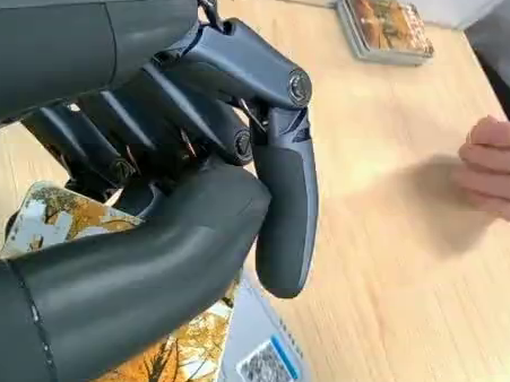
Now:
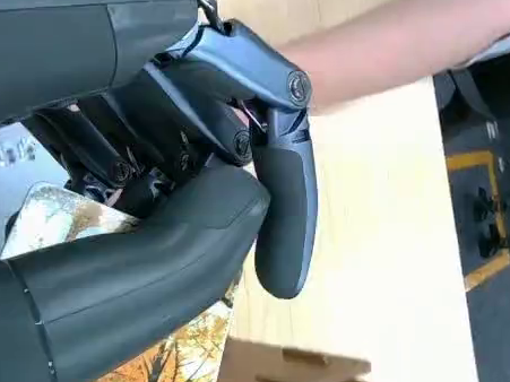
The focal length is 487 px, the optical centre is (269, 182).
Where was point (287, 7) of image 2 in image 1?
[376, 131]
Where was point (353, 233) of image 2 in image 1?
[505, 351]
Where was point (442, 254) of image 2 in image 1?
out of view
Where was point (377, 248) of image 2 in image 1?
out of view
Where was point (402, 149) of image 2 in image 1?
out of view
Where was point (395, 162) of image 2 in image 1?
out of view
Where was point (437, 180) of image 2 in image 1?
out of view
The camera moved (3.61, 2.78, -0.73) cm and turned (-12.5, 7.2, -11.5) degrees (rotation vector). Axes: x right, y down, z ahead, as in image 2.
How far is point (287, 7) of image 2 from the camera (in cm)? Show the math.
Same point in image 1: (376, 131)
Lens distortion: small
Corrected for the turn = (376, 131) rotated by (12.5, -7.2, 11.5) degrees = (336, 39)
Disparity in x = 336 − 287 = 49 px
Pixels from centre = 336 − 269 = 67 px
Depth = (focal length × move right − pixels from centre × move ahead) / disparity = (487 × 3.61 − 67 × (-0.73)) / 49 = (1758.07 − (-48.91)) / 49 = 1806.98 / 49 = 36.9 cm
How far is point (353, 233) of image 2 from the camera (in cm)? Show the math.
Same point in image 1: (505, 351)
Lens distortion: small
Corrected for the turn = (505, 351) rotated by (12.5, -7.2, 11.5) degrees = (399, 267)
Disparity in x = 399 − 353 = 46 px
Pixels from centre = 399 − 269 = 130 px
Depth = (focal length × move right − pixels from centre × move ahead) / disparity = (487 × 3.61 − 130 × (-0.73)) / 46 = (1758.07 − (-94.9)) / 46 = 1852.97 / 46 = 40.3 cm
